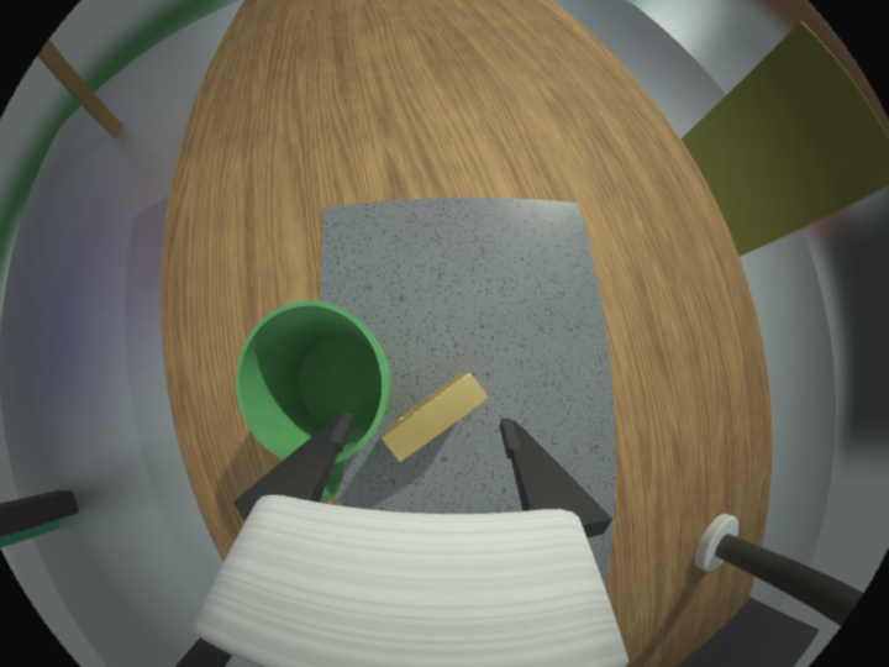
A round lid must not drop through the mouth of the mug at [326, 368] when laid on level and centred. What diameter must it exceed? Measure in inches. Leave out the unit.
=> 3.4
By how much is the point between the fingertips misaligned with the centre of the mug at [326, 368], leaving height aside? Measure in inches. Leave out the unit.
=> 2.7
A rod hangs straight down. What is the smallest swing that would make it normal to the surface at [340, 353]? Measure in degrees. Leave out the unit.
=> 0
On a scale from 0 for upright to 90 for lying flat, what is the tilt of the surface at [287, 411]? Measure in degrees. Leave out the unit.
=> 4
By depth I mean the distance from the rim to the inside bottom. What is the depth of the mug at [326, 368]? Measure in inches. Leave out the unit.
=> 3.4
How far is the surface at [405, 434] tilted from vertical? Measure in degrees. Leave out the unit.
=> 90
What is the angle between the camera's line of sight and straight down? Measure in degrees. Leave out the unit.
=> 10
